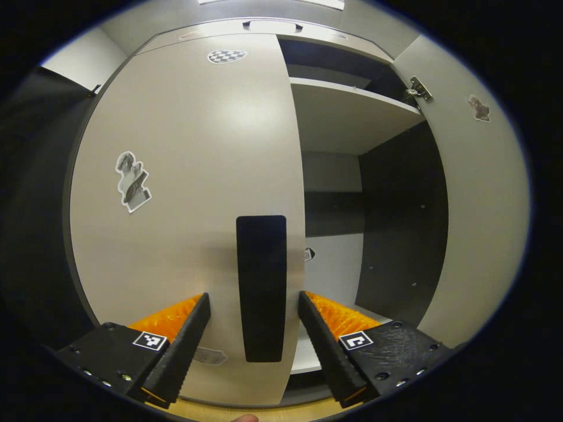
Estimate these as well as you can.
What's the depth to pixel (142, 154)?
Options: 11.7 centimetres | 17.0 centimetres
11.7 centimetres
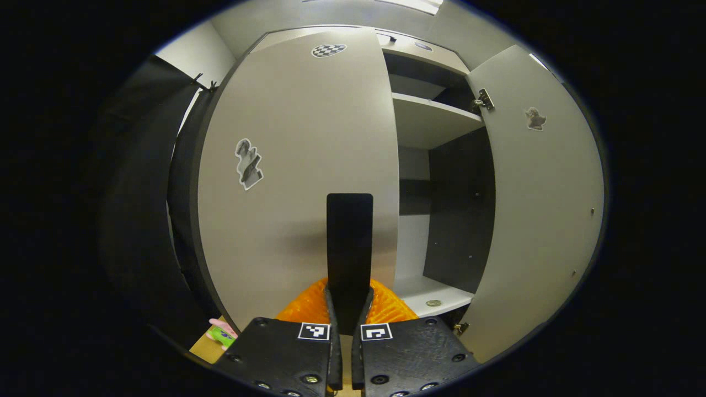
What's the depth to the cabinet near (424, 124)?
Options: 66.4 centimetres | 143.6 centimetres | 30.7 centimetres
30.7 centimetres
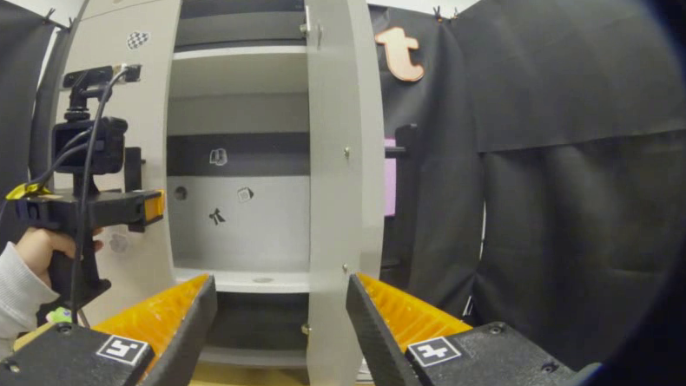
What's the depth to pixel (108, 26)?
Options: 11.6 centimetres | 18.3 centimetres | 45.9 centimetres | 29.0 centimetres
29.0 centimetres
